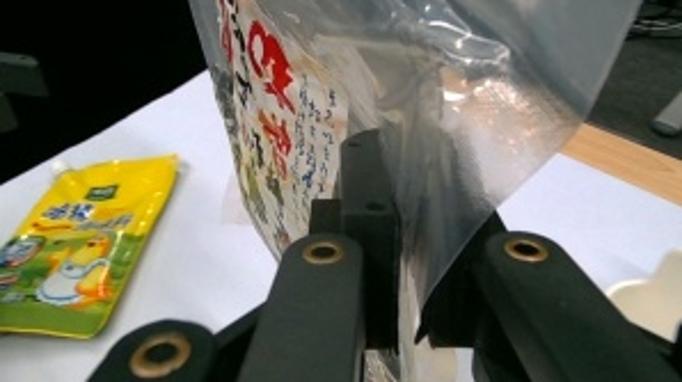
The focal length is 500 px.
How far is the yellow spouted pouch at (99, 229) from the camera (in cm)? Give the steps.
Actual span: about 20.7 cm
Endpoints: (11, 333), (162, 155)
Span in the image = sqrt((162 - 11)^2 + (333 - 155)^2) = 233 px
Depth = focal length * actual span / span in the image = 500 * 20.7 / 233 = 44.4 cm
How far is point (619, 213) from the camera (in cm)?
41.8
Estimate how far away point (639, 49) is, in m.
1.722
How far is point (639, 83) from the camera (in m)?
1.586
